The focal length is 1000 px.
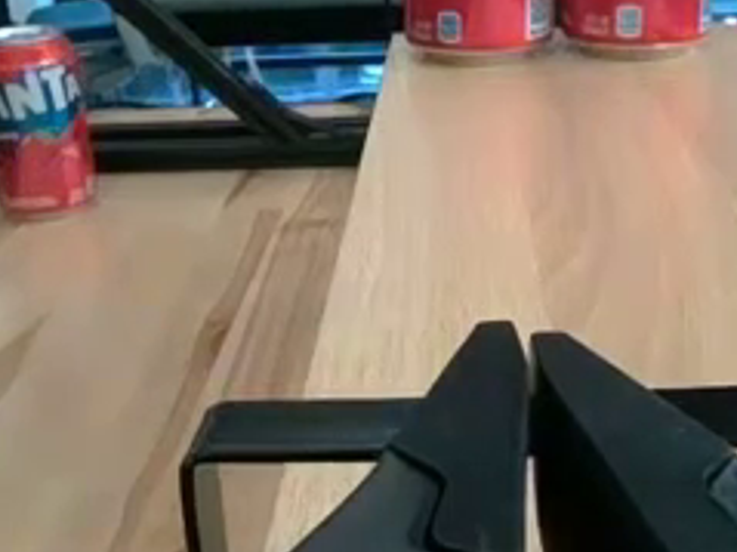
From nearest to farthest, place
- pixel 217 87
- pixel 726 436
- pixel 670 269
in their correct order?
pixel 726 436 < pixel 670 269 < pixel 217 87

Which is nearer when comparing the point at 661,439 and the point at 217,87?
the point at 661,439

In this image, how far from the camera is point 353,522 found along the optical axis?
6.6cm

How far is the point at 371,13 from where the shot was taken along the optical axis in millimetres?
1147

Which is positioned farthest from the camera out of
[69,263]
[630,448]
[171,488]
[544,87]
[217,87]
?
[217,87]

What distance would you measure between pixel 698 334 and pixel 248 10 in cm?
103.8

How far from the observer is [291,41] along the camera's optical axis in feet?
3.856

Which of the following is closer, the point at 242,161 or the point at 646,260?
the point at 646,260

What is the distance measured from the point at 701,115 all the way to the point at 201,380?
0.271 metres

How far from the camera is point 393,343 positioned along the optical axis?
0.666ft

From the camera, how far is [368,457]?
0.533 feet

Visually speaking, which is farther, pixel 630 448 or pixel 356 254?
pixel 356 254

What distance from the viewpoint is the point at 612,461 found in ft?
0.241

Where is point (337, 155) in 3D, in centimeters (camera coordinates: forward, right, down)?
(77.9, -2.3, -9.5)

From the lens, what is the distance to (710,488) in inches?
2.69

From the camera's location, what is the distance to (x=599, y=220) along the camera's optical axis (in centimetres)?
25.6

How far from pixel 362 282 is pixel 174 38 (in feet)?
1.842

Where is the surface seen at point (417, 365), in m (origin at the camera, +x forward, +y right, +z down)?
(0.196, 0.010, 0.017)

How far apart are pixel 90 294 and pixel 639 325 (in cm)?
44.1

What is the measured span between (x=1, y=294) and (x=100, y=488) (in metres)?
0.220

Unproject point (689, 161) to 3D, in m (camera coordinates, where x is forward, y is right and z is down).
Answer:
(0.291, 0.096, -0.034)

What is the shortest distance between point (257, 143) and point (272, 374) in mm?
338

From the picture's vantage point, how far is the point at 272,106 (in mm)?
781
